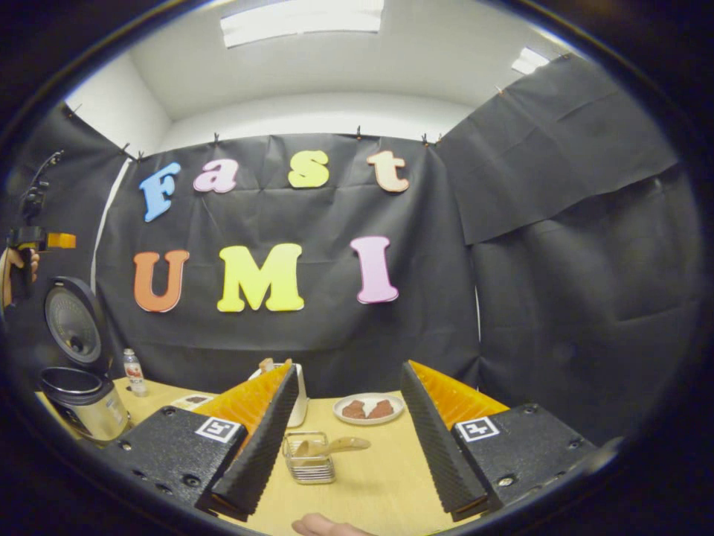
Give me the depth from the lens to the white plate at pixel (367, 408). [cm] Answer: 58 centimetres
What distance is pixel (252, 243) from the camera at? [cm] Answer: 94 centimetres
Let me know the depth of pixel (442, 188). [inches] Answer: 44 inches
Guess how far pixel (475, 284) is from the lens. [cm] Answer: 99 centimetres
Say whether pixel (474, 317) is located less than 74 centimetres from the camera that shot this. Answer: no
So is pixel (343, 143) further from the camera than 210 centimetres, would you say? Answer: no
